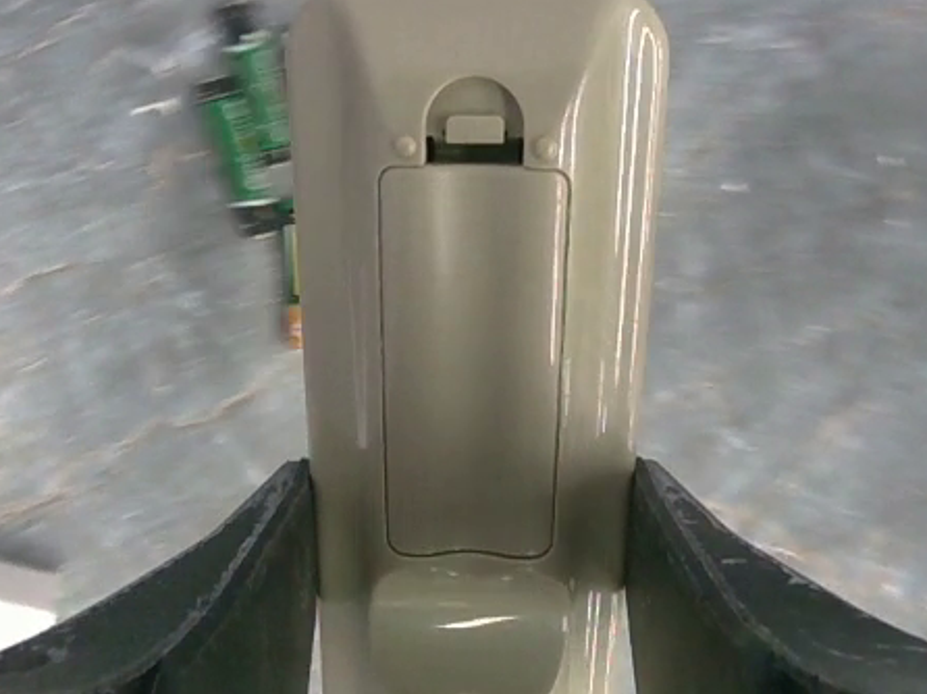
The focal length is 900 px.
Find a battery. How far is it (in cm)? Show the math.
Position in the image: (223, 104)
Opposite edges: (216, 79), (265, 234)
Apparent span = √((265 − 216)² + (234 − 79)²) = 163 px
Real span ≈ 4.3 cm
Depth = focal length × real span / apparent span = 900 × 4.3 / 163 = 23.7 cm
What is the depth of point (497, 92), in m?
0.110
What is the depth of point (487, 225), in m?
0.113
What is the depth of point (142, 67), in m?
0.237
